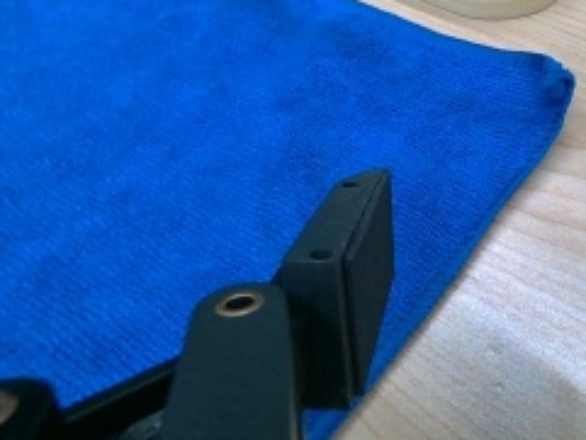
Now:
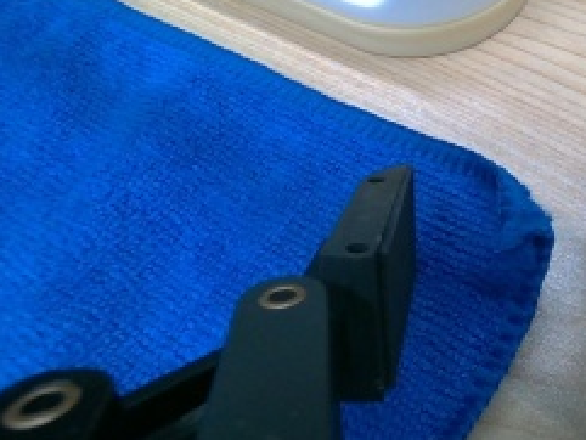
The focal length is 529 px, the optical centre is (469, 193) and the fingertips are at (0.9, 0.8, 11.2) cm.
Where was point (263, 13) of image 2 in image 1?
out of view
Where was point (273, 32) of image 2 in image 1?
[397, 1]
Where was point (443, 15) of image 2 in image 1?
out of view
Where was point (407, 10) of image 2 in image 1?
out of view
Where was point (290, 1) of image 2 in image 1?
out of view
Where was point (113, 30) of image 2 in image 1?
out of view
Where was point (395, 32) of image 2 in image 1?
[480, 0]
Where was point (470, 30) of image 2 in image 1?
[527, 3]
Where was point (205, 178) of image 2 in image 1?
[361, 65]
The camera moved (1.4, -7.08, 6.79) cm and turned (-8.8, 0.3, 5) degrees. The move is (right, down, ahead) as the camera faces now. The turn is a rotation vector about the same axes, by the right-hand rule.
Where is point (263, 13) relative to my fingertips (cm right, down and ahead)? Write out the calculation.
Match in image 1: out of view, so can't triangulate
Depth: about 15.1 cm
Right of the camera = (x - centre x) * depth / focal length = (263 - 469) * 15.1 / 529 = -5.9 cm
Down from the camera = (y - centre y) * depth / focal length = (13 - 193) * 15.1 / 529 = -5.1 cm
From the fingertips = (right, down, depth) - fingertips = (-5.9, -5.1, 15.1) - (0.9, 0.8, 11.2) = (-6.8, -5.9, 3.9) cm
Would the fingertips close on that exact spot? no
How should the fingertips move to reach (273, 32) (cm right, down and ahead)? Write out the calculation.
Match in image 1: (397, 1)
Lens distortion: small
With the camera's turn undone = (397, 1) rotated by (8.8, -0.3, -5) degrees = (368, -89)
Parallax in y = -89 - 32 = -121 px
Pixels from centre = -89 - 193 = -282 px
Depth = (focal length * move down - pixels from centre * move ahead) / parallax = (529 * (-7.08) - (-282) * 6.79) / (-121) = (-3745.32 - (-1914.78)) / (-121) = -1830.54 / (-121) = 15.1 cm
Right of the camera = (x - centre x) * depth / focal length = (273 - 469) * 15.1 / 529 = -5.6 cm
Down from the camera = (y - centre y) * depth / focal length = (32 - 193) * 15.1 / 529 = -4.6 cm
From the fingertips = (right, down, depth) - fingertips = (-5.6, -4.6, 15.1) - (0.9, 0.8, 11.2) = (-6.5, -5.4, 3.9) cm
Would the fingertips close on that exact spot? no
